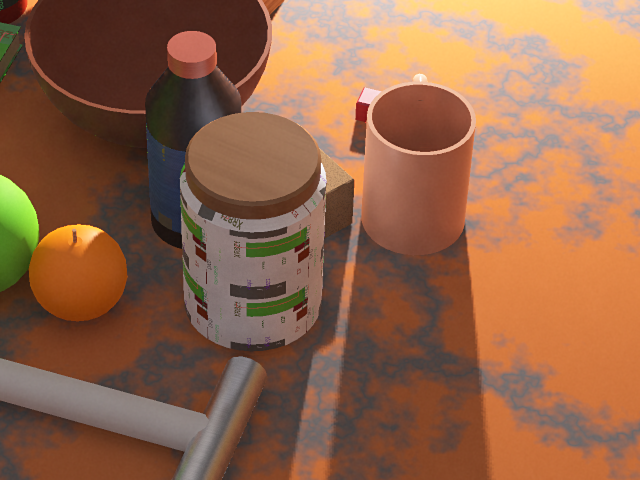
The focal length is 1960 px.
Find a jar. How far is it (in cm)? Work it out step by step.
Pixel: (252, 231)
Edge pixels: (253, 112), (253, 350)
Span in the image = 350 − 112 = 238 px
Real span ≈ 15.0 cm
Depth = focal length × real span / span in the image = 1960 × 15.0 / 238 = 123.5 cm
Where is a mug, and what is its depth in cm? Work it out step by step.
Pixel: (416, 183)
Edge pixels: (410, 254), (425, 76)
Span in the image = √((425 − 410)² + (254 − 76)²) = 179 px
Real span ≈ 11.8 cm
Depth = focal length × real span / span in the image = 1960 × 11.8 / 179 = 129.2 cm
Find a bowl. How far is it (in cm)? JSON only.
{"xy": [134, 54], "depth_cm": 141.0}
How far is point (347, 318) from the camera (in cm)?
125.0
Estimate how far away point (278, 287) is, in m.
1.183
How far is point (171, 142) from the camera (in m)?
1.221
